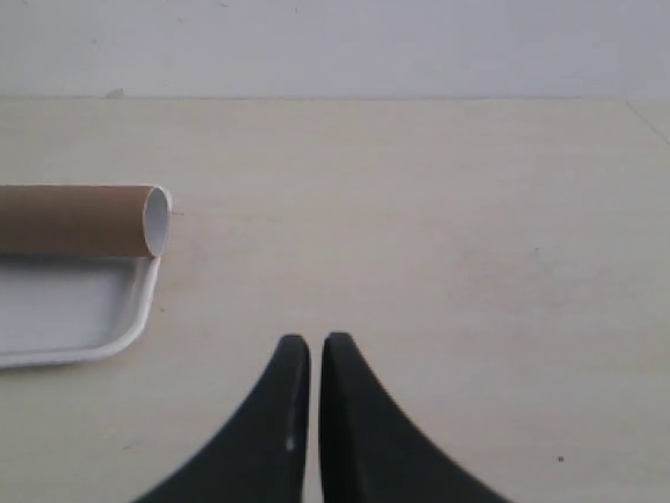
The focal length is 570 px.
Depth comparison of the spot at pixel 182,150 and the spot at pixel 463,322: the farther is the spot at pixel 182,150.
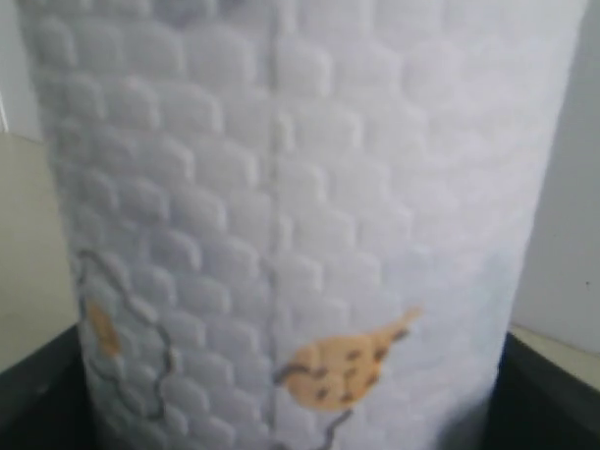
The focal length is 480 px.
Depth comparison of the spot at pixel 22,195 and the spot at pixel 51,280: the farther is the spot at pixel 22,195.
